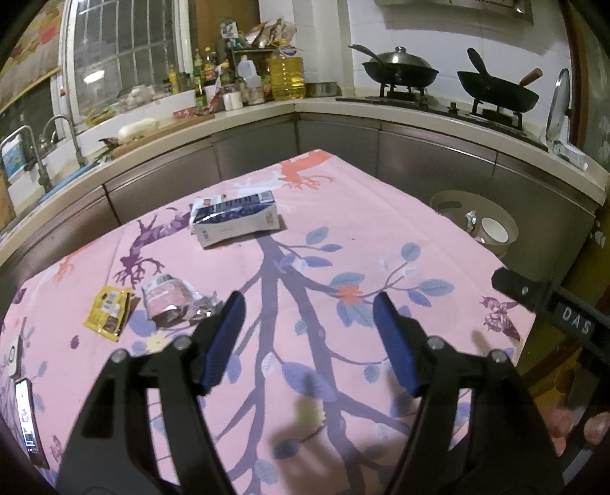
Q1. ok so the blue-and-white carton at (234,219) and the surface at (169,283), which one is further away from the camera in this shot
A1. blue-and-white carton at (234,219)

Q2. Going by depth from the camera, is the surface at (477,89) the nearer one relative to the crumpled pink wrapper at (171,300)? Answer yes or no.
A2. No

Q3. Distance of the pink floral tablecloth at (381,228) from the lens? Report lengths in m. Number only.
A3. 0.337

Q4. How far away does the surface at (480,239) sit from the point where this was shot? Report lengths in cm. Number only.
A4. 37.3

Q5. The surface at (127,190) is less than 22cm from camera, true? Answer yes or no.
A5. No

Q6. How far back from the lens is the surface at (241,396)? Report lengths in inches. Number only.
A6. 6.8

